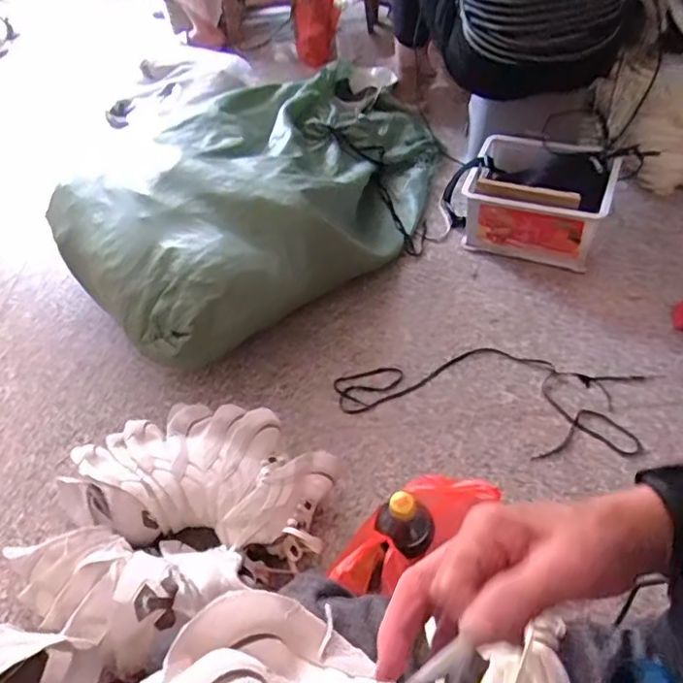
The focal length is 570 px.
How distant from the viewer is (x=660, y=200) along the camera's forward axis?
4.365 ft

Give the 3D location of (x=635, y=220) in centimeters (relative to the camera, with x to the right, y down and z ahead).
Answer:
(66.1, -27.1, 127.0)

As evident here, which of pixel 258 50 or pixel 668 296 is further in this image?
pixel 258 50

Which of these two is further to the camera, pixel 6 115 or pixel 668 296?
pixel 6 115

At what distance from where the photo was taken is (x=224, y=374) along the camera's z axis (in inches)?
44.84

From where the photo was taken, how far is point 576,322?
112.1 centimetres

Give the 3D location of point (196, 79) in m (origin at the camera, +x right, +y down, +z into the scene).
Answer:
(-0.426, -0.770, 1.661)

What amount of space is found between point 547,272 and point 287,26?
5.336ft

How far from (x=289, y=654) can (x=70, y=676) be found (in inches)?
16.46

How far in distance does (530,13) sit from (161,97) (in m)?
1.035

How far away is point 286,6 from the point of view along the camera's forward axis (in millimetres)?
2095

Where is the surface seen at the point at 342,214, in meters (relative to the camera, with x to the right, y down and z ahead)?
(0.003, -0.268, 1.197)

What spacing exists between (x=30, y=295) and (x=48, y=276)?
6.6 cm

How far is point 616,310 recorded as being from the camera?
112.8 cm

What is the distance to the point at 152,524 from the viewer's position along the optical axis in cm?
85.9

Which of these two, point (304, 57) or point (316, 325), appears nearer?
point (316, 325)

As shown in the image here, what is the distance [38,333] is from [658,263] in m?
1.344

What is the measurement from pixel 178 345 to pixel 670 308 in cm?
95.0

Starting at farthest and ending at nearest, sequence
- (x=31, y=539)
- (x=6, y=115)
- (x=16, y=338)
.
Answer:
(x=6, y=115) → (x=16, y=338) → (x=31, y=539)

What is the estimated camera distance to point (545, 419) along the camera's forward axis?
3.287 ft

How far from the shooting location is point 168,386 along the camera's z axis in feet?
3.726

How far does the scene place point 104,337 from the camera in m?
1.240

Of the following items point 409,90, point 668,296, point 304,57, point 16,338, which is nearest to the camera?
point 668,296
